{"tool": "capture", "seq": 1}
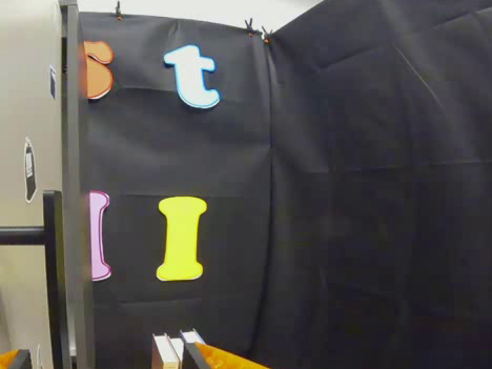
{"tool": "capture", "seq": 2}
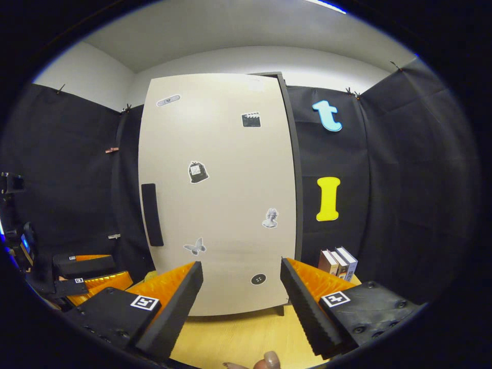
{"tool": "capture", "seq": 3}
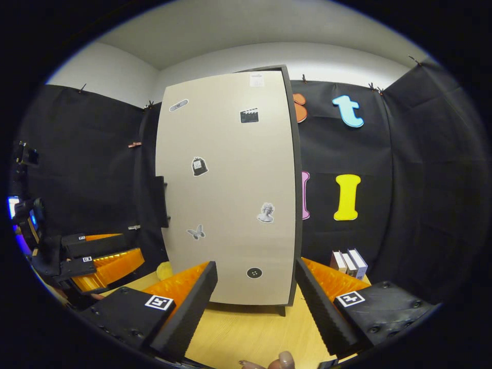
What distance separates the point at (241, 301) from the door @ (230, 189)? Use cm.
about 38.5 cm
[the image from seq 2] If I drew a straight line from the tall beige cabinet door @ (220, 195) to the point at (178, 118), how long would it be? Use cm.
about 23.5 cm
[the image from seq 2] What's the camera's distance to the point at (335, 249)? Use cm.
about 58.4 cm
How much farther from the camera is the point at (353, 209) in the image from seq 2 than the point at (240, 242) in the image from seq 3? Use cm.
51.6 cm
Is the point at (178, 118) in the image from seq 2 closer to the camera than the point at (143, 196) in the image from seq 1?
yep
